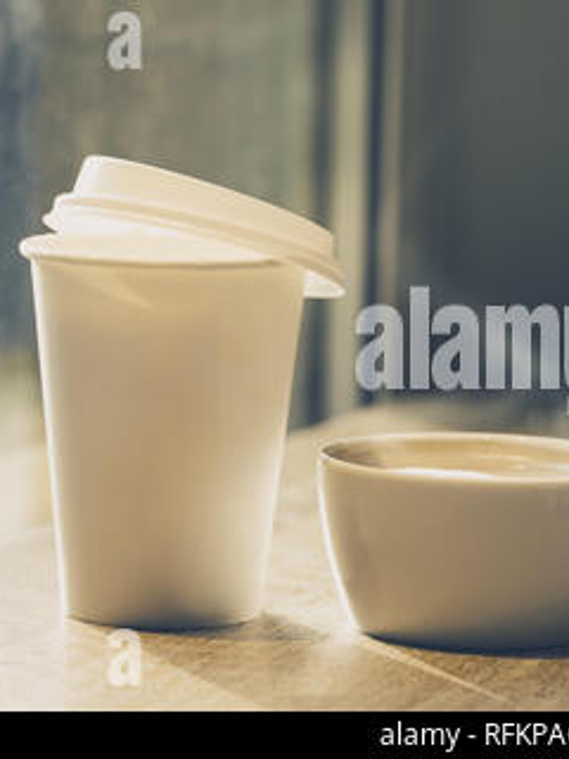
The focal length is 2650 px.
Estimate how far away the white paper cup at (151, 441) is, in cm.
77.7
